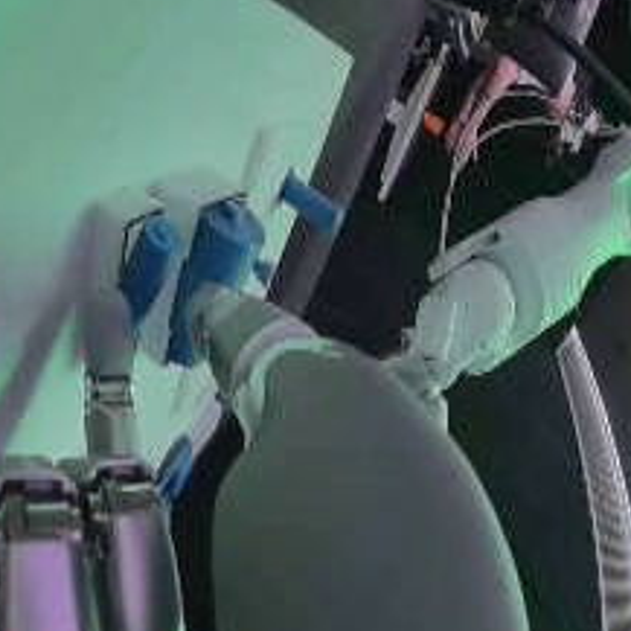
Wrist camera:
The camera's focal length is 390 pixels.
<question>How far off is point (27, 318) from whoever took this picture? Give it in m.</question>
<answer>About 0.096 metres.</answer>
<question>Compare the depth of point (155, 178) and point (33, 236). Which is farther?</question>
<answer>Point (155, 178) is deeper.</answer>
<question>What distance separates point (21, 312) from the camera? Give it in m.</question>
<answer>Looks like 0.092 metres.</answer>
<question>Give me the depth of point (460, 277). Give it in m.</question>
<answer>The camera is 0.417 metres from point (460, 277).</answer>
<question>How far away from the viewer does point (74, 411) sit? Give it in m.</question>
<answer>Point (74, 411) sits about 0.140 metres away.</answer>
